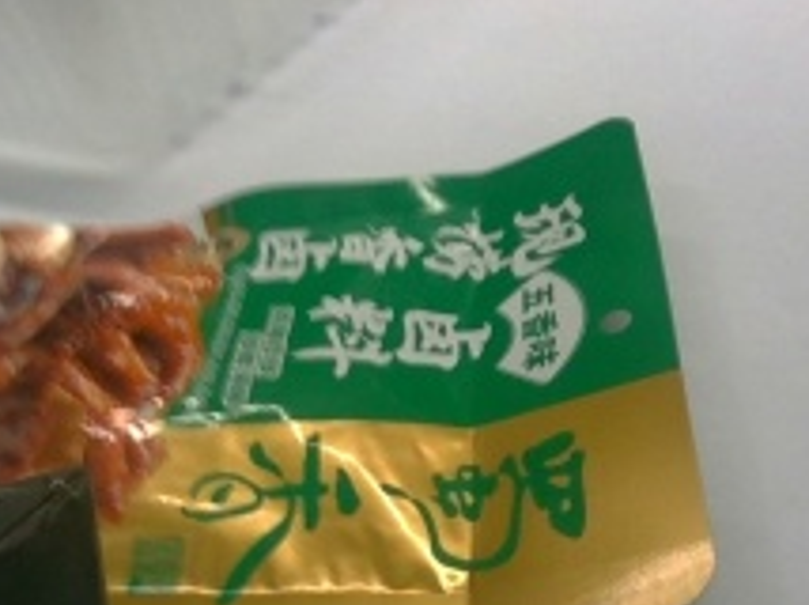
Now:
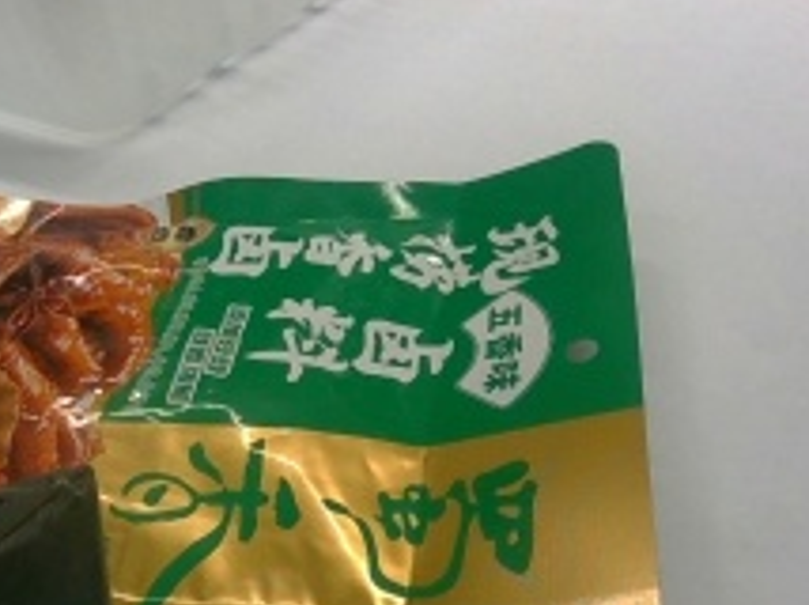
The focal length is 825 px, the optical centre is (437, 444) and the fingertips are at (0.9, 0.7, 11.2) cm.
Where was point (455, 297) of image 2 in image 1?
[488, 282]
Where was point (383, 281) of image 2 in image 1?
[417, 273]
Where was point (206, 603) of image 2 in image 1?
[279, 590]
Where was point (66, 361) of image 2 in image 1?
[123, 375]
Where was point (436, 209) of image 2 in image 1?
[461, 199]
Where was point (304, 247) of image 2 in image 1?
[338, 247]
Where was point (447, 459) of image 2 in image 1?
[495, 437]
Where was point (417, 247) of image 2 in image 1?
[447, 237]
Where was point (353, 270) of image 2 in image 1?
[388, 264]
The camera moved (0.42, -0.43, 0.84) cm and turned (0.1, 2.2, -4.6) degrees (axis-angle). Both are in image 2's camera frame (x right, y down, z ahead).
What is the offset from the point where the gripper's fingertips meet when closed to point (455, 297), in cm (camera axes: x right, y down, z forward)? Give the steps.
Match in image 1: (488, 282)
Lens distortion: small
Without the rotation = (488, 282) rotated by (-0.1, -2.2, 4.6) degrees = (469, 287)
Shift in x = 469 - 455 = 14 px
Pixels from centre = 469 - 437 = 32 px
Depth = (focal length * move right - pixels from centre * move ahead) / shift = (825 * 0.42 - 32 * 0.84) / 14 = (346.5 - 26.88) / 14 = 319.62 / 14 = 22.8 cm
Right of the camera = (x - centre x) * depth / focal length = (455 - 437) * 22.8 / 825 = 0.5 cm
Down from the camera = (y - centre y) * depth / focal length = (297 - 444) * 22.8 / 825 = -4.1 cm
From the fingertips = (right, down, depth) - fingertips = (0.5, -4.1, 22.8) - (0.9, 0.7, 11.2) = (-0.4, -4.8, 11.6) cm
Would the fingertips close on that exact spot? no
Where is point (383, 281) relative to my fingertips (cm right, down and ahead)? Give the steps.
Match in image 1: (417, 273)
Lens distortion: small
Without the rotation = (417, 273) rotated by (-0.1, -2.2, 4.6) degrees = (399, 272)
Shift in x = 399 - 383 = 16 px
Pixels from centre = 399 - 437 = -38 px
Depth = (focal length * move right - pixels from centre * move ahead) / shift = (825 * 0.42 - (-38) * 0.84) / 16 = (346.5 - (-31.92)) / 16 = 378.42 / 16 = 23.7 cm
Right of the camera = (x - centre x) * depth / focal length = (383 - 437) * 23.7 / 825 = -1.6 cm
Down from the camera = (y - centre y) * depth / focal length = (281 - 444) * 23.7 / 825 = -4.7 cm
From the fingertips = (right, down, depth) - fingertips = (-1.6, -4.7, 23.7) - (0.9, 0.7, 11.2) = (-2.5, -5.4, 12.5) cm
Would the fingertips close on that exact spot? no
